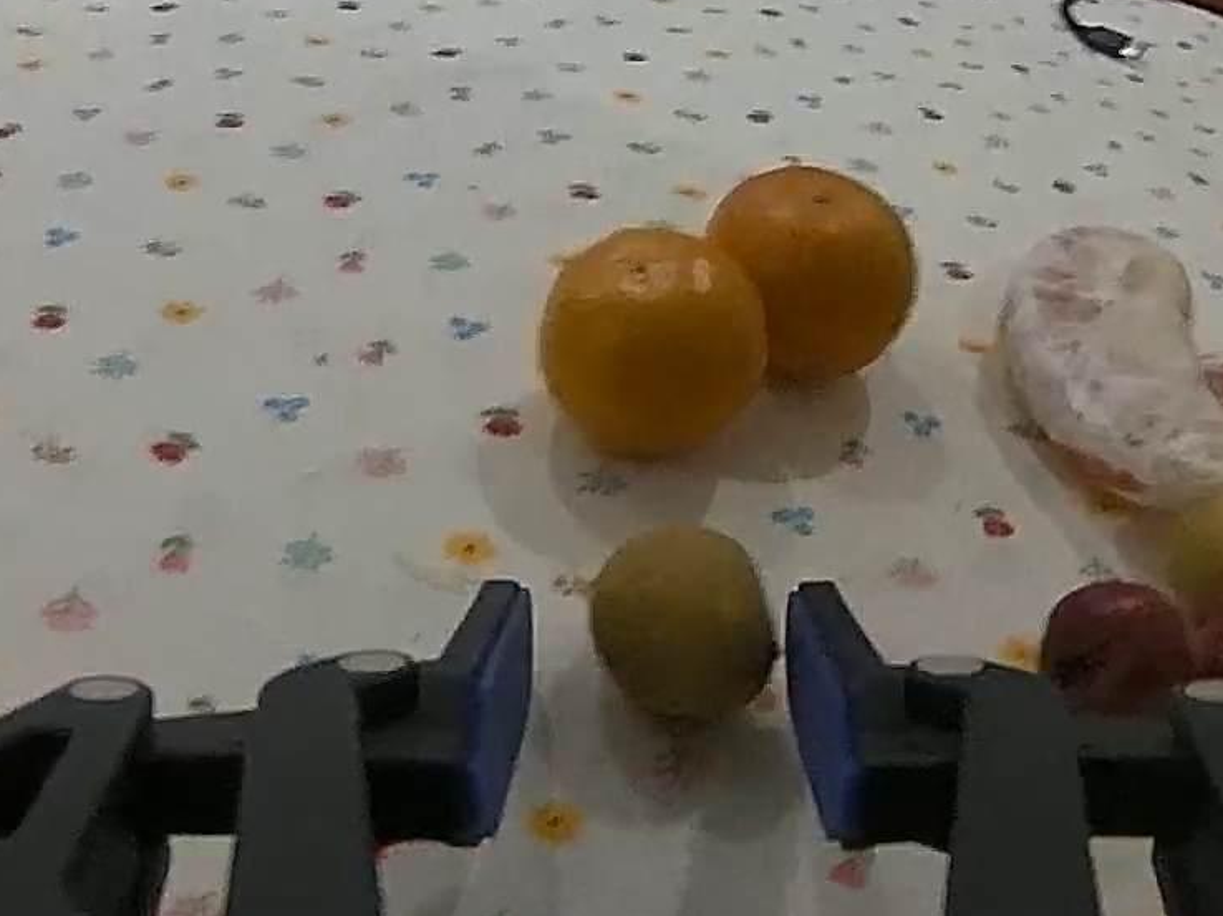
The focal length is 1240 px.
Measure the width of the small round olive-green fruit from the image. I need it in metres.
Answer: around 0.024 metres
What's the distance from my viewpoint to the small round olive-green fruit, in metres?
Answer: around 0.157 metres
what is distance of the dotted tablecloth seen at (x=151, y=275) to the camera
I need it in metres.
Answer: around 0.229 metres
